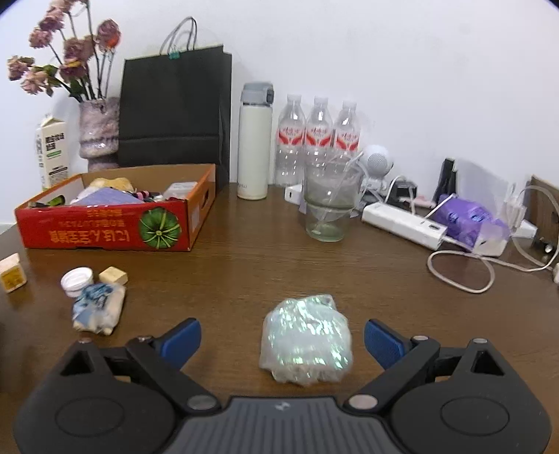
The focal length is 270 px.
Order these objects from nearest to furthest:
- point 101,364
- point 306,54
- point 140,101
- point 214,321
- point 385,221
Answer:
point 101,364
point 214,321
point 385,221
point 140,101
point 306,54

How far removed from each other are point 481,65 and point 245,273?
0.81 m

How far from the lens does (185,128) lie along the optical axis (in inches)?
20.70

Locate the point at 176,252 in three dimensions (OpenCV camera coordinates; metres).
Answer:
(-0.133, 0.031, 0.338)

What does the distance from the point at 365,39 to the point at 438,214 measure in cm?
44.2

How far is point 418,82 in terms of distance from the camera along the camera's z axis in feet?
1.82

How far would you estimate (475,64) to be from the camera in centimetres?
50.6

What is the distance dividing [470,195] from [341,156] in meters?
0.29

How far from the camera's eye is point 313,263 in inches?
13.25

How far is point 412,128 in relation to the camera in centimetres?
60.5

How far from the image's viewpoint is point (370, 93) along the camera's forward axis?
579 millimetres

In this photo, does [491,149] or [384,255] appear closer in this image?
[384,255]

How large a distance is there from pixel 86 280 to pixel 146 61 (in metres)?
0.49

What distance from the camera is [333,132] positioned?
0.59 metres

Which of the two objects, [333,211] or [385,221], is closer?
[333,211]

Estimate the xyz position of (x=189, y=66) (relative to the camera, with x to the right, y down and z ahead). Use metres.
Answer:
(-0.186, -0.338, 0.477)

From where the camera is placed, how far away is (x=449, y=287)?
0.985 feet

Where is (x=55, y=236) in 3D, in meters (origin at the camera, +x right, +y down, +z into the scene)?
(-0.335, 0.004, 0.309)

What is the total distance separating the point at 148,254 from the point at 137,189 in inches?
9.94

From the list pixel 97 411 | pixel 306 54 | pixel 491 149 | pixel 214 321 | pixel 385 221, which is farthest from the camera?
pixel 491 149

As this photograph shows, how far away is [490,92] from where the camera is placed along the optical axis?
0.53 meters

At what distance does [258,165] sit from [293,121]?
0.506 ft

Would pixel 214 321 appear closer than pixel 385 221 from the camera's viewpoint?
Yes
